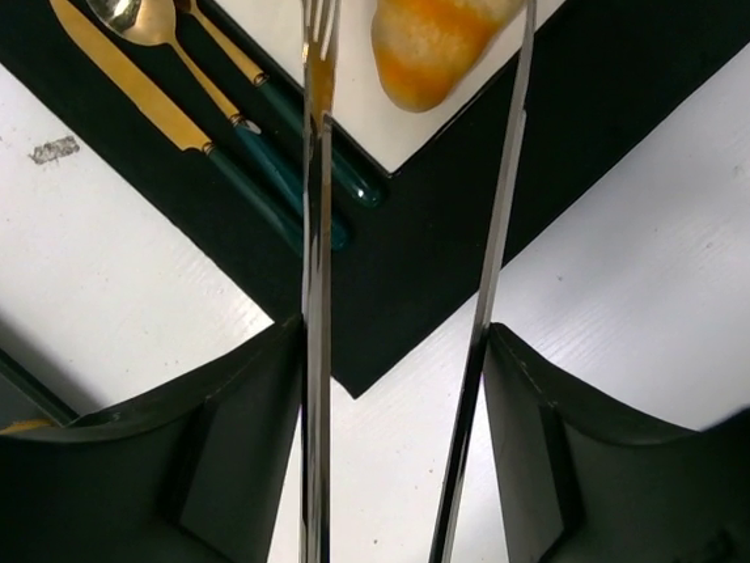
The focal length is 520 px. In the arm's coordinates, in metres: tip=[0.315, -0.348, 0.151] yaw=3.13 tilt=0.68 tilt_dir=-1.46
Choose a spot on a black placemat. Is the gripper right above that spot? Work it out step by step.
Black placemat: at (656, 21)
Spot straight below the gripper: (425, 256)
Gap right in the picture ≈ 0.104 m
Gap up in the picture ≈ 0.111 m
Picture right, in the arm's axes = (cos(yaw), sin(yaw)) = (cos(3.13), sin(3.13)) = (-1.000, 0.012)
Picture up, in the arm's axes = (-sin(yaw), cos(yaw)) = (-0.012, -1.000)
Move = gap right × picture right + gap up × picture up = 0.104 × (-1.000, 0.012) + 0.111 × (-0.012, -1.000) = (-0.105, -0.110) m
Target = tip + move = (0.315, -0.348) + (-0.105, -0.110) = (0.210, -0.458) m
Distance to move = √((-0.105)² + (-0.110)²) = 0.152 m
Lined up (within 0.02 m)? 0.152 ≥ 0.02, so no
